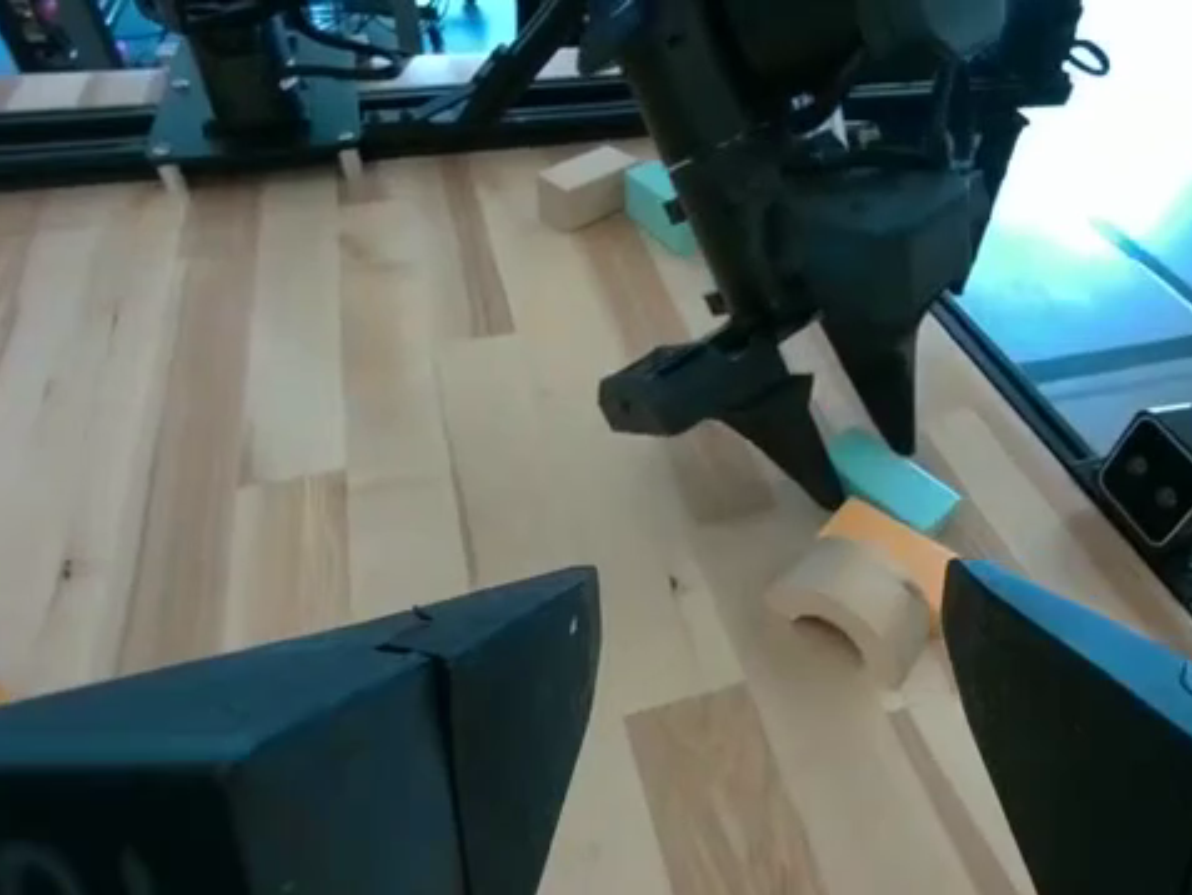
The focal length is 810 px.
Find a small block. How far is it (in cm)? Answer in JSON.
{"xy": [648, 186], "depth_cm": 49.6}
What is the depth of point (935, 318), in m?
0.469
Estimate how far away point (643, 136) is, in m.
0.608
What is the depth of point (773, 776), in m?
0.273
